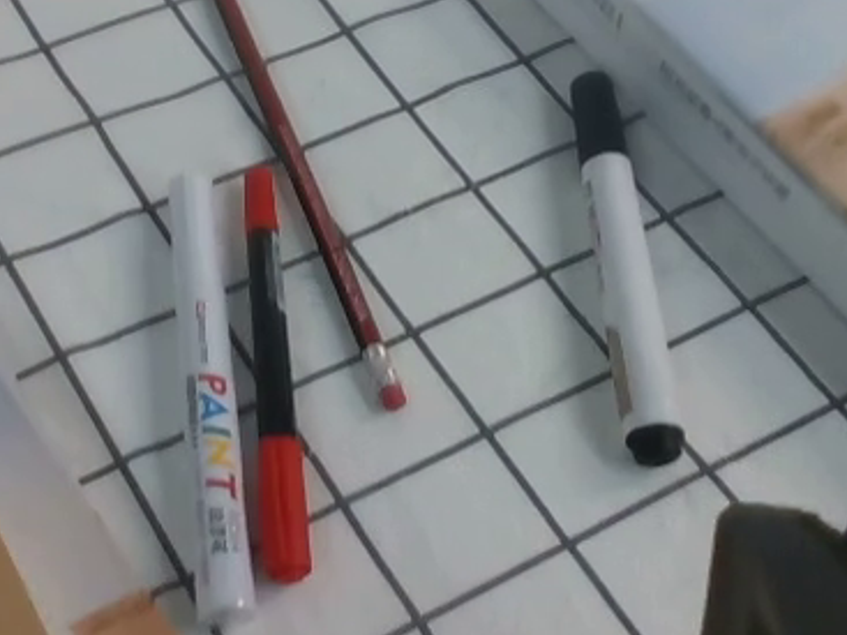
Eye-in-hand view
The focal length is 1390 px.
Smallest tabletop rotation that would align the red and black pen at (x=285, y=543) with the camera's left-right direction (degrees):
83
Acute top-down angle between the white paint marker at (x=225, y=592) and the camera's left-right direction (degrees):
81
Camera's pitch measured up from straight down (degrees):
36
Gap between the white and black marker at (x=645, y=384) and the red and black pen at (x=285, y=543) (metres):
0.091
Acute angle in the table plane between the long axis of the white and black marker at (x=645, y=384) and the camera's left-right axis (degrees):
86
